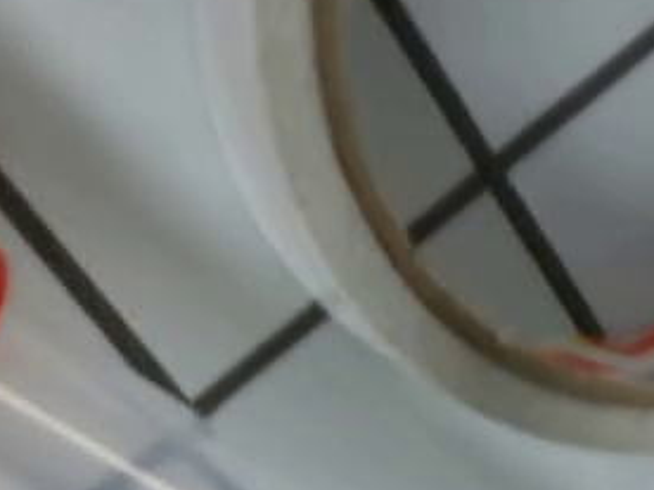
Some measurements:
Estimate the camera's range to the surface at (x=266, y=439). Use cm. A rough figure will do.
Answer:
14 cm
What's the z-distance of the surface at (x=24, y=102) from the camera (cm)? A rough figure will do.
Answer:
13 cm
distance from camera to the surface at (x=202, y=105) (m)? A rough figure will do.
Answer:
0.13 m
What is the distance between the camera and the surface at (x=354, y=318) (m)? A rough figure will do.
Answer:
0.13 m
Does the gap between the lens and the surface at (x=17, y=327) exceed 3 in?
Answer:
Yes
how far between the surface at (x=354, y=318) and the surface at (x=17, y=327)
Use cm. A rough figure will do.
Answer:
3 cm
